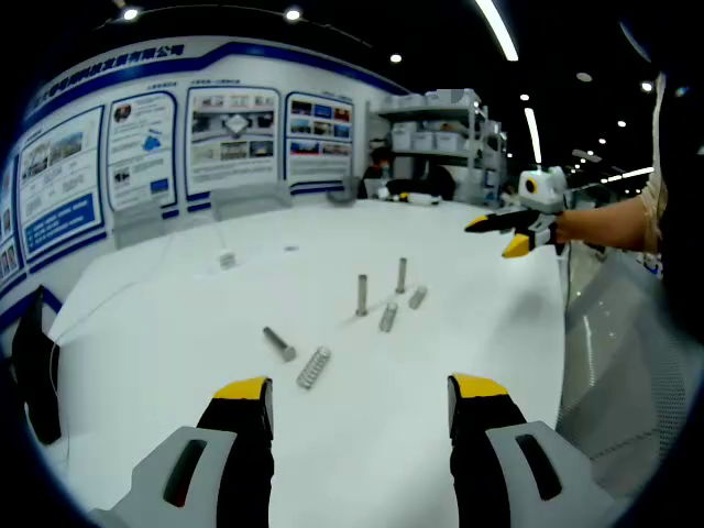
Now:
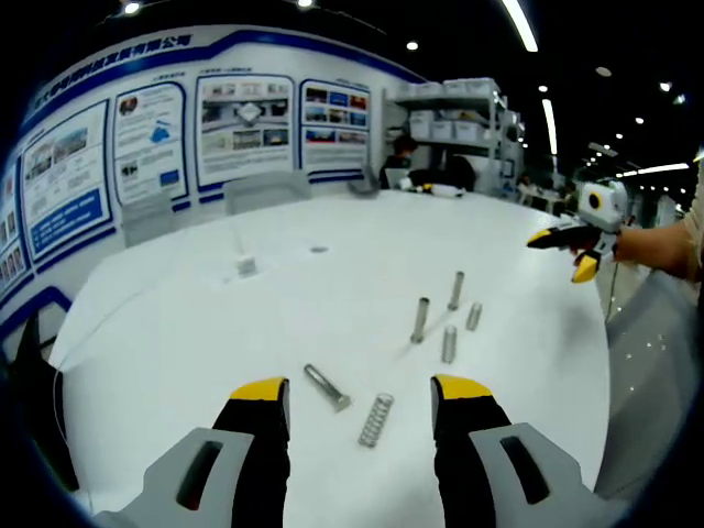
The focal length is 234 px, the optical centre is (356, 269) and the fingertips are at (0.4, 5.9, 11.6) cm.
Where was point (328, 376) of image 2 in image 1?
[279, 334]
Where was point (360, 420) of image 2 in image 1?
[300, 367]
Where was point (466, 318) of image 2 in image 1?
[410, 298]
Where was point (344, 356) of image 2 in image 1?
[297, 324]
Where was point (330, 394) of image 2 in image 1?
[278, 346]
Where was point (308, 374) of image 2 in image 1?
[264, 335]
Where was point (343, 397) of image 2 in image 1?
[288, 348]
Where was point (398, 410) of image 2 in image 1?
[335, 363]
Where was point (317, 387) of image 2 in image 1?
[268, 343]
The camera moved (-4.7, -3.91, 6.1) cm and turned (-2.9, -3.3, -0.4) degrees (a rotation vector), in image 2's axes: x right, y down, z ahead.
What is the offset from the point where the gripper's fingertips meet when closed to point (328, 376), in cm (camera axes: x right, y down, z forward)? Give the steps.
In image 1: (279, 334)
Lens distortion: small
Without the rotation = (279, 334) rotated by (2.9, 3.3, 0.4) degrees = (294, 320)
Parallax in y = 320 - 376 = -56 px
Pixels from centre = 320 - 269 = 51 px
Depth = (focal length * move down - pixels from centre * move ahead) / parallax = (234 * (-3.91) - 51 * 6.1) / (-56) = (-914.94 - 311.1) / (-56) = -1226.04 / (-56) = 21.9 cm
Right of the camera: about -2.8 cm
Down from the camera: about 10.9 cm
From the fingertips = (right, down, depth) - fingertips = (-2.8, 10.9, 21.9) - (0.4, 5.9, 11.6) = (-3.2, 5.0, 10.3) cm
If I closed now, would that point be between the fingertips? no
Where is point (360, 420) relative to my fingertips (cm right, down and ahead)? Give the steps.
In image 1: (300, 367)
Lens distortion: too large to triangulate
Depth by eye: about 17.3 cm
Right of the camera: about 0.3 cm
Down from the camera: about 13.1 cm
From the fingertips = (right, down, depth) - fingertips = (0.3, 13.1, 17.3) - (0.4, 5.9, 11.6) = (-0.1, 7.2, 5.7) cm
If I closed now, would that point be between the fingertips? no
